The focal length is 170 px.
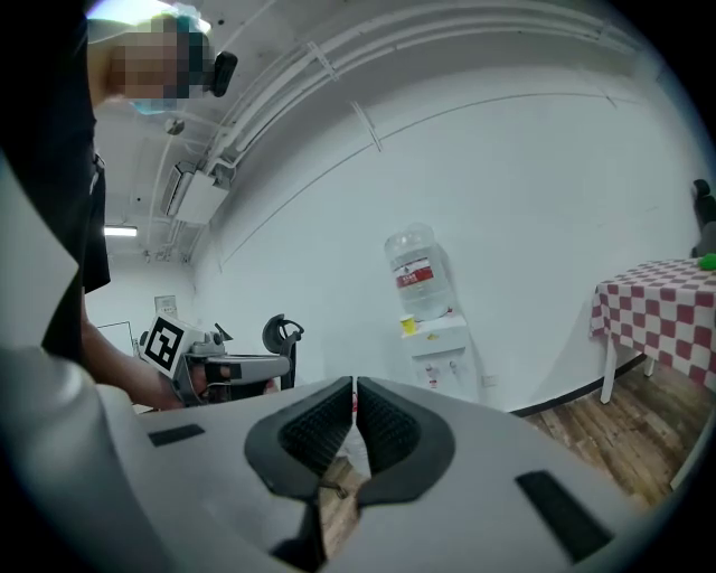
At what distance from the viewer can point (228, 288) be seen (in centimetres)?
200.8

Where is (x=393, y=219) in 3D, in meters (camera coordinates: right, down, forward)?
(0.219, -0.462, 1.007)

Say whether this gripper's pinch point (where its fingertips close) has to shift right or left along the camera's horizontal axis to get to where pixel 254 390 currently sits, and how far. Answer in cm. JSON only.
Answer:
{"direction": "left", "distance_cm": 13.5}

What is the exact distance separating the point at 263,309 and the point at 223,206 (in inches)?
74.00

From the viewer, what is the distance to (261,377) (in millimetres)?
174

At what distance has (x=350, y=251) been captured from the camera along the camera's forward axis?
3.794 feet

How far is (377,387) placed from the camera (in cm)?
9.4

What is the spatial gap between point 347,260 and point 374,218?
0.34 m

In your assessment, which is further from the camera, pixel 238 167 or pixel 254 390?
pixel 238 167

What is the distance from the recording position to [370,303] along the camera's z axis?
1.12 meters

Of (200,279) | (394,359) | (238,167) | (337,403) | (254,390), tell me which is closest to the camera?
(337,403)

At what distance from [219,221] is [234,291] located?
123.3cm

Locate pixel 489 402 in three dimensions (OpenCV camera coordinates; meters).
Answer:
(0.827, 0.691, 0.798)

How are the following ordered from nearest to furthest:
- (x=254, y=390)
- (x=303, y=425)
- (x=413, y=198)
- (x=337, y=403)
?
(x=303, y=425)
(x=337, y=403)
(x=254, y=390)
(x=413, y=198)

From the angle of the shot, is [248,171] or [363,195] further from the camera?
[248,171]

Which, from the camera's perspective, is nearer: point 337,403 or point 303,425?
point 303,425

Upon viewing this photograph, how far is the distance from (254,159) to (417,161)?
2.05m

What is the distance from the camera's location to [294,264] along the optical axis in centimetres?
140.2

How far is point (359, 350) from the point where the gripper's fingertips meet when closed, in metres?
1.14

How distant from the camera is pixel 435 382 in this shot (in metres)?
0.72

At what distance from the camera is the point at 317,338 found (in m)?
1.35

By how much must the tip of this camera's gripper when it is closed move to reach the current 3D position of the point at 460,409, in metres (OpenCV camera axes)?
(0.054, 0.000, -0.045)

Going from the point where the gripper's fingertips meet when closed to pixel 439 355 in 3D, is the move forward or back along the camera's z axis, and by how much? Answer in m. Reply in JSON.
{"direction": "forward", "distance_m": 0.594}

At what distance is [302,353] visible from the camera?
1.45 m

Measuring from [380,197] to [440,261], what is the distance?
23.46 inches

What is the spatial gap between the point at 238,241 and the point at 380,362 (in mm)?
2126

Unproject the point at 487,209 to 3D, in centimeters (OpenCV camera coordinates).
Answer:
(72.4, -46.9, 76.1)
